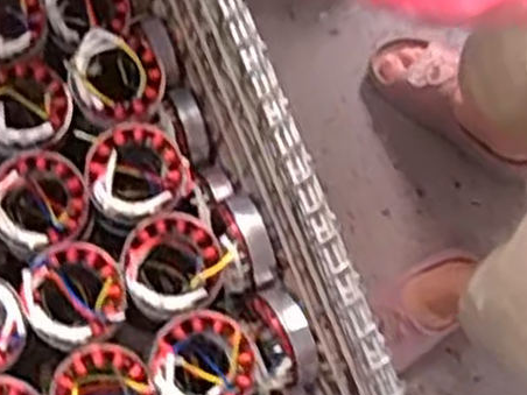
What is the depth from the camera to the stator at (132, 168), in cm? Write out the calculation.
Opposite edges: (86, 175), (192, 176)
Physical span across the view ≈ 9.5 cm
Span in the image = √((192 - 86)² + (176 - 175)²) = 106 px
Focal length ≈ 910 px
Depth = focal length × physical span / span in the image = 910 × 9.5 / 106 = 81.6 cm
